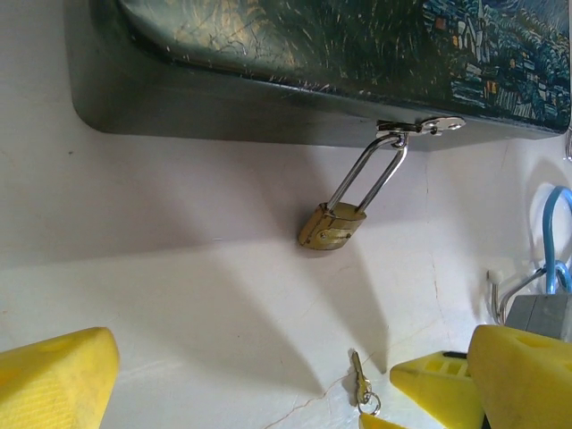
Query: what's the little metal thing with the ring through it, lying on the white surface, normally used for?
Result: opening a lock
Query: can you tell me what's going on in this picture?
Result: a gripper with yellow fingers is over a white surface where there's a dark painted box with a brass padlock hanging from its latch, a small key on a ring, and a blue cable off to the right.
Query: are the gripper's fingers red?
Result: no, they're yellow.
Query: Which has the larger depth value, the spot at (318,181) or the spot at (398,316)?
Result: spot at (398,316)
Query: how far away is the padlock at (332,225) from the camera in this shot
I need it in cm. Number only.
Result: 18
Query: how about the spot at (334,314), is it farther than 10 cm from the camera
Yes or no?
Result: yes
